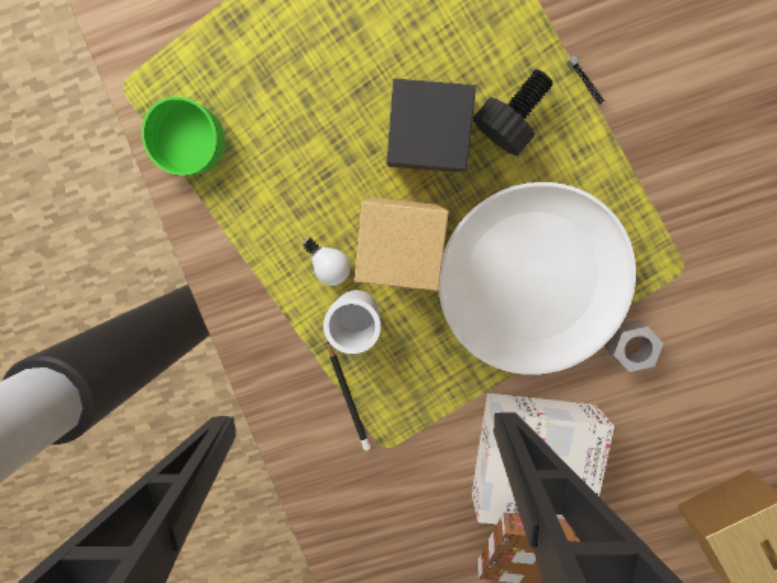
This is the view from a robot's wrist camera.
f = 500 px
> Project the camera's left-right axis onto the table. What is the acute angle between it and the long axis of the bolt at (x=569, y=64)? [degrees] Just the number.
50
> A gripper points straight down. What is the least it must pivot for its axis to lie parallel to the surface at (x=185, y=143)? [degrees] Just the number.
90
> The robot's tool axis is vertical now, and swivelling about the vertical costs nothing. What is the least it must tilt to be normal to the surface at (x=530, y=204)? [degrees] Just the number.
24
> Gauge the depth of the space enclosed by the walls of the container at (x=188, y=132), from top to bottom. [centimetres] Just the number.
2.3
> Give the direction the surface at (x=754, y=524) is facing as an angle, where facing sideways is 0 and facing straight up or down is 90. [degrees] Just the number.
89
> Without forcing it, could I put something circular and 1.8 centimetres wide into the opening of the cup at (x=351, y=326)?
yes
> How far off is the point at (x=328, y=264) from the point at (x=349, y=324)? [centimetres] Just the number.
6.7
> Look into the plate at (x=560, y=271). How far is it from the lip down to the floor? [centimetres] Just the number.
1.8
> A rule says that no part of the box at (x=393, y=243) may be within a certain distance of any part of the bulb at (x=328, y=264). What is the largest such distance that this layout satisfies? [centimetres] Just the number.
1.4
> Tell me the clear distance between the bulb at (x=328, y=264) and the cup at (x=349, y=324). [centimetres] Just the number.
1.1
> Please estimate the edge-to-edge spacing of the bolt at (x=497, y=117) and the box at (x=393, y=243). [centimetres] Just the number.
7.1
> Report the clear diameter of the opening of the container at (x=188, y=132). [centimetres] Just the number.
5.8
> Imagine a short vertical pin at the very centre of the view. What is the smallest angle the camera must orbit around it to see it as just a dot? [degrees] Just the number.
12
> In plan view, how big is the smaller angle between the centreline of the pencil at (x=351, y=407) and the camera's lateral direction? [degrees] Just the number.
72
